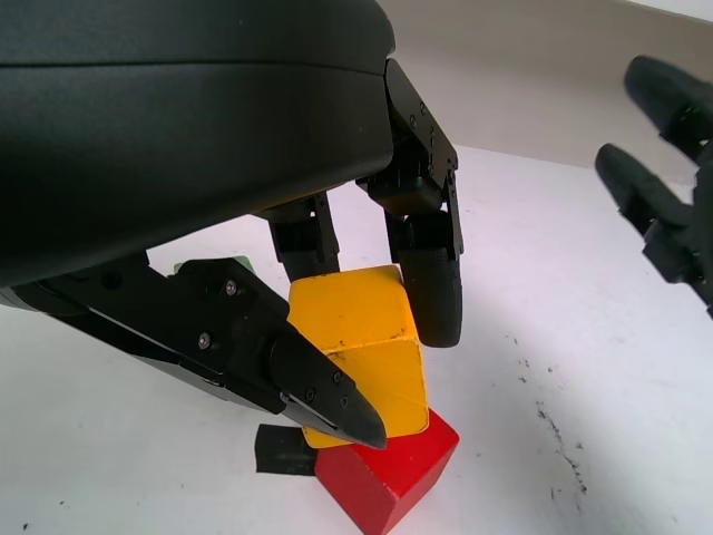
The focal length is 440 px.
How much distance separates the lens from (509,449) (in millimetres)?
264

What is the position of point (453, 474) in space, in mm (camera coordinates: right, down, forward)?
(55, 118, 243)

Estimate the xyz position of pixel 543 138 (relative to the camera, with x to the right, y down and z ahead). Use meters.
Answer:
(0.276, -0.185, 0.641)

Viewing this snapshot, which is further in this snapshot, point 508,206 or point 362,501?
point 508,206

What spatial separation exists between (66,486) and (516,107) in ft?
2.058

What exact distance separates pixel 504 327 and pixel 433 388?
10.1cm

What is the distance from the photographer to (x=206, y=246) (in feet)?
1.154

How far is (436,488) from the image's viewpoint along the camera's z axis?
23.5cm

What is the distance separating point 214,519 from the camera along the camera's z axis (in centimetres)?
20.1

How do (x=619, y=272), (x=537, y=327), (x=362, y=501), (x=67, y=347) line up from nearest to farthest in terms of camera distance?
(x=362, y=501), (x=67, y=347), (x=537, y=327), (x=619, y=272)

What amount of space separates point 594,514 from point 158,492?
0.231m

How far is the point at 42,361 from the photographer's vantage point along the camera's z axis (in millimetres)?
248

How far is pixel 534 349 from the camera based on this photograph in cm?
34.4

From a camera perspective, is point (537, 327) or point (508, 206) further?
point (508, 206)

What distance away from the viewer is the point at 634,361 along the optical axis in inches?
14.10

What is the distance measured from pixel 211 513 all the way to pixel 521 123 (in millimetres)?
608

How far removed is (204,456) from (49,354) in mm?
115

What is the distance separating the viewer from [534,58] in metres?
0.555

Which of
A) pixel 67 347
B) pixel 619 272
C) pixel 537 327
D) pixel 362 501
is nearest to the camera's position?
pixel 362 501

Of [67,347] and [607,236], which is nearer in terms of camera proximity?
[67,347]

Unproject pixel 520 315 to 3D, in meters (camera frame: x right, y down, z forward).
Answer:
(0.141, 0.044, 0.373)

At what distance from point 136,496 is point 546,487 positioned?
21.7cm

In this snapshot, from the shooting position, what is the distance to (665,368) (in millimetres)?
360
